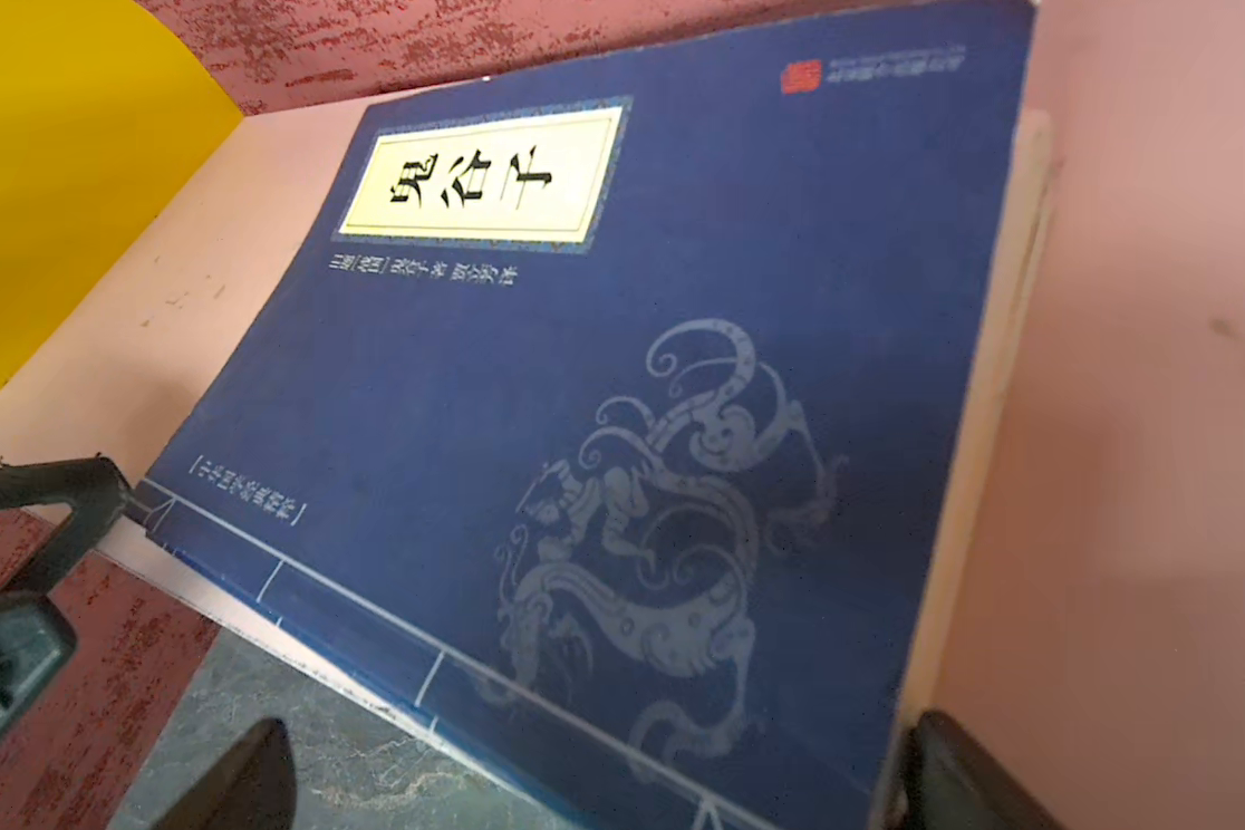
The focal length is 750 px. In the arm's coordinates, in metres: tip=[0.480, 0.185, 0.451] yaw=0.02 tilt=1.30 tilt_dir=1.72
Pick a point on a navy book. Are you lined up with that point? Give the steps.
Navy book: at (559, 454)
Going straight down, the gripper lands at: (617, 791)
Gap right in the image ≈ -0.007 m
Gap up in the image ≈ 0.049 m
Image right, in the arm's axes = (cos(yaw), sin(yaw)) = (cos(0.02), sin(0.02)) = (1.000, 0.020)
Image up, in the arm's axes = (-sin(yaw), cos(yaw)) = (-0.020, 1.000)
Move = gap right · image right + gap up · image up = -0.007 · (1.000, 0.020) + 0.049 · (-0.020, 1.000) = (-0.008, 0.049) m
Target = tip + move = (0.480, 0.185) + (-0.008, 0.049) = (0.472, 0.234) m
Distance to move = √((-0.008)² + 0.049²) = 0.050 m
Lined up (within 0.02 m)? 0.050 ≥ 0.02, so no
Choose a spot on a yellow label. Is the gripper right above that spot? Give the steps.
Yellow label: at (507, 180)
Going straight down, the gripper lands at: (617, 791)
Gap right in the image ≈ -0.017 m
Gap up in the image ≈ 0.119 m
Image right, in the arm's axes = (cos(yaw), sin(yaw)) = (cos(0.02), sin(0.02)) = (1.000, 0.020)
Image up, in the arm's axes = (-sin(yaw), cos(yaw)) = (-0.020, 1.000)
Move = gap right · image right + gap up · image up = -0.017 · (1.000, 0.020) + 0.119 · (-0.020, 1.000) = (-0.019, 0.119) m
Target = tip + move = (0.480, 0.185) + (-0.019, 0.119) = (0.461, 0.304) m
Distance to move = √((-0.019)² + 0.119²) = 0.121 m
Lined up (within 0.02 m)? 0.121 ≥ 0.02, so no
